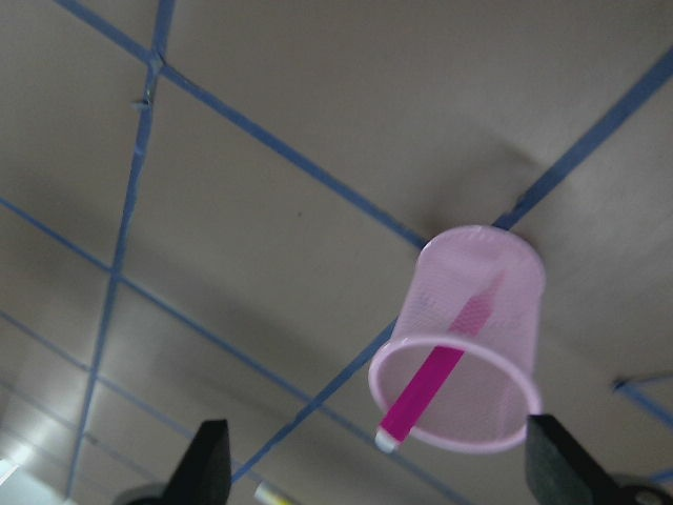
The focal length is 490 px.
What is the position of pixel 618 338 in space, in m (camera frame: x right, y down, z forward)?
(0.182, 0.056, 0.318)

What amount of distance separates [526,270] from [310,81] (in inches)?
6.56

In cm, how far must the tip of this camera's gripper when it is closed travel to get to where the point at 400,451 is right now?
37.2

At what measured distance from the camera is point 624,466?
392 mm

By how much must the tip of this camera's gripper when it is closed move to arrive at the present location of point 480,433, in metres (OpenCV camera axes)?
(0.070, 0.047, 0.121)

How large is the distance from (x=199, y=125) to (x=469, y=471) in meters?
0.40

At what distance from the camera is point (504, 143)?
266 millimetres

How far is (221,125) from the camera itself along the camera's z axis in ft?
1.07

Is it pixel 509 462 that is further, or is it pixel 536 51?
pixel 509 462

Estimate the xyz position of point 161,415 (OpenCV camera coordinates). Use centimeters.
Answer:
(-23.6, 21.7, 65.1)

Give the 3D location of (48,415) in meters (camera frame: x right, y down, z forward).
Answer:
(-0.484, 0.271, 0.813)

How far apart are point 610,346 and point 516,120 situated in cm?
17.2

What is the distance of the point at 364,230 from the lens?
0.34 meters

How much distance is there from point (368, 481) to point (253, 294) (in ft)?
0.93

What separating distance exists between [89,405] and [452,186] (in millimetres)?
668

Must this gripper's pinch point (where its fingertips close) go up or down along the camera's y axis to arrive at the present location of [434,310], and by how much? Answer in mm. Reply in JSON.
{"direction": "up", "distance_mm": 27}

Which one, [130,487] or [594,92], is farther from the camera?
[130,487]

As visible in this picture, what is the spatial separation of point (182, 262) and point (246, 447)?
30.3 cm

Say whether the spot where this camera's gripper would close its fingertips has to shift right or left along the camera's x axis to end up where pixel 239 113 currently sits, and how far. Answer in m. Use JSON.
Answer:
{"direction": "left", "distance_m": 0.076}

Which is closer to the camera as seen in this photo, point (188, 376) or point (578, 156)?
point (578, 156)

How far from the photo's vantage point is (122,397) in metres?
0.66

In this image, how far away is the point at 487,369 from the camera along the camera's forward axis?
1.022ft

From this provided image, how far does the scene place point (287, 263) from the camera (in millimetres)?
386

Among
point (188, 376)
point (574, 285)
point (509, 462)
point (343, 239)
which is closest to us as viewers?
point (574, 285)

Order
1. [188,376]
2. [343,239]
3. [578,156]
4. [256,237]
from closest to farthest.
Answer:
[578,156] → [343,239] → [256,237] → [188,376]

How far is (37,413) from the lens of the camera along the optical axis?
83.1 cm

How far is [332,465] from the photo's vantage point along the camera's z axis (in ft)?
1.86
